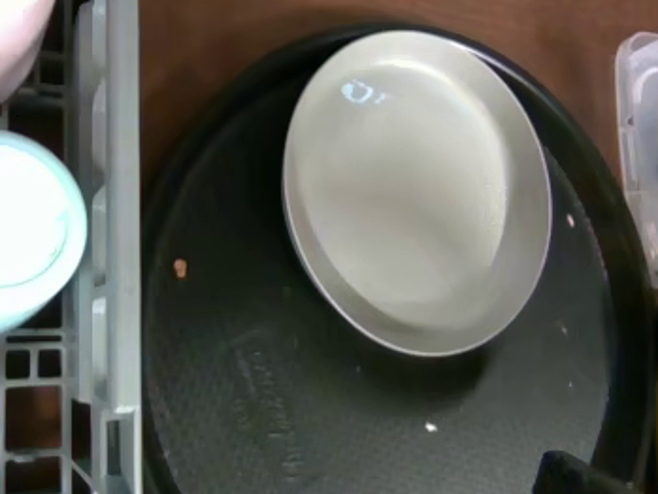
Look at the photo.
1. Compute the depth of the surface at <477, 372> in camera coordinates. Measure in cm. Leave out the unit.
39.3
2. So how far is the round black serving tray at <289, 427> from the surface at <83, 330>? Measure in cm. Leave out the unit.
14.0
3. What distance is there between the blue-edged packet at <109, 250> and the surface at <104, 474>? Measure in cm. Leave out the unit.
Blue-edged packet not visible.
